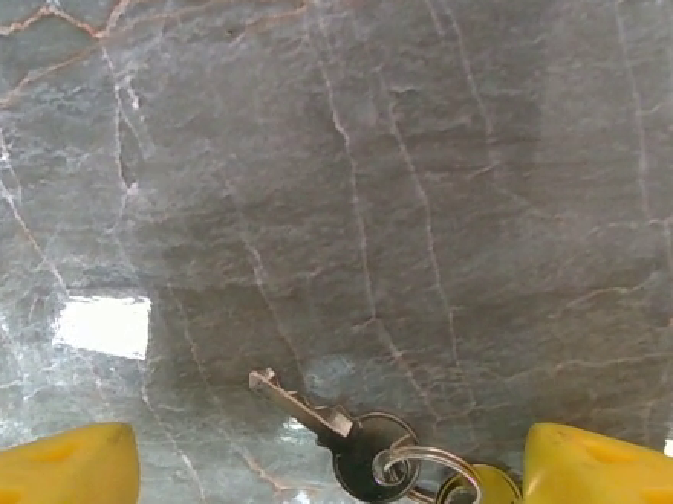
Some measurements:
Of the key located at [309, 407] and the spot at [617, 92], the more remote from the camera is the key located at [309, 407].
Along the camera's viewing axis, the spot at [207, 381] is 3.9 in out.
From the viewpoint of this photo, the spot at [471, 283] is 3.5 in away.
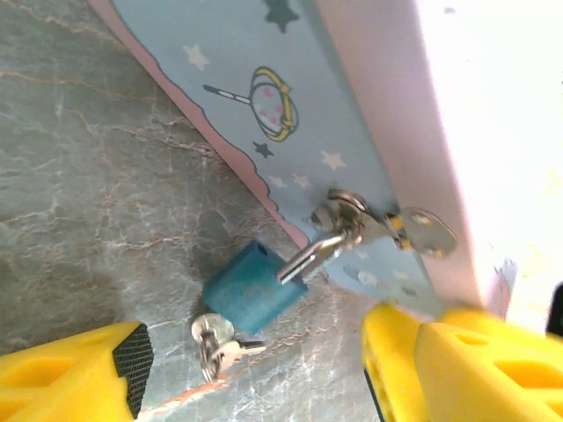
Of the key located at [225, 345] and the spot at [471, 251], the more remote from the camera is the key located at [225, 345].
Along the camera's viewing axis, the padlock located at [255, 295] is 4.3 in out.
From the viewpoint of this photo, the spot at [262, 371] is 5.8 in away.
